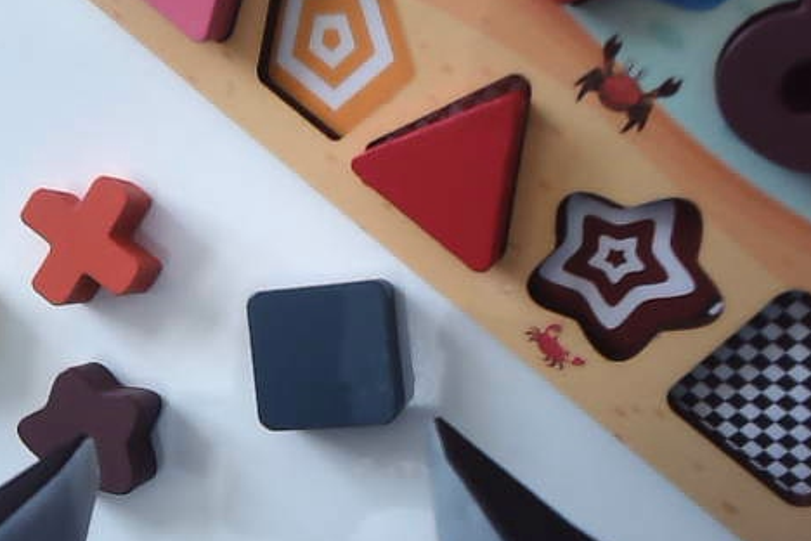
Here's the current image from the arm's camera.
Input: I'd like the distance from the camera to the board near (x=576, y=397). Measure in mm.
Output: 170
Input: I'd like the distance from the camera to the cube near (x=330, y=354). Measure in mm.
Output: 171
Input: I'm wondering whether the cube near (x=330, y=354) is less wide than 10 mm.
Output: no
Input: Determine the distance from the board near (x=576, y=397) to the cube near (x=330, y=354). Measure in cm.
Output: 5.4
